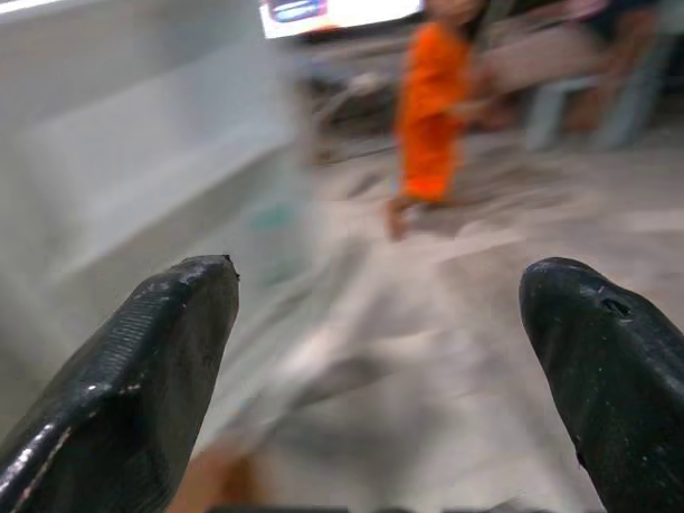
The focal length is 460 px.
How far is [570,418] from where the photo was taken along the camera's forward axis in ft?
0.273

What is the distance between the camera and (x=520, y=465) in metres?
0.880

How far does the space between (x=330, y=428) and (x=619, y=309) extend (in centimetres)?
96.1

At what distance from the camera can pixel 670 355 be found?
64mm

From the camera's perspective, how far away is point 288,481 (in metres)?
0.894

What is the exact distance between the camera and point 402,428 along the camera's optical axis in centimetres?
95.1

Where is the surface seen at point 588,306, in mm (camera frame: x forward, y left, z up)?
(78, -43, -9)

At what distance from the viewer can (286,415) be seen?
3.256 feet

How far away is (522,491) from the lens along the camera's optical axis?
847 mm

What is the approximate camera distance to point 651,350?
0.214 ft

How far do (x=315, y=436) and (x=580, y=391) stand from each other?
3.109ft

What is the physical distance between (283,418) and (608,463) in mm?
985

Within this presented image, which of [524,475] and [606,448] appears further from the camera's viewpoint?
[524,475]

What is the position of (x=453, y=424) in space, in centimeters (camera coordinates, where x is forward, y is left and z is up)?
(94.7, -23.3, -35.2)

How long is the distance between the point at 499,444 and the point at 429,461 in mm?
146

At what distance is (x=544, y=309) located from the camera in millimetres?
91

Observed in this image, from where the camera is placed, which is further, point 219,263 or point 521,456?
point 521,456

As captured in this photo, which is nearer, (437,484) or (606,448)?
(606,448)

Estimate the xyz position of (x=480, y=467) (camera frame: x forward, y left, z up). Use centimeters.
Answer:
(88.2, -27.1, -41.4)
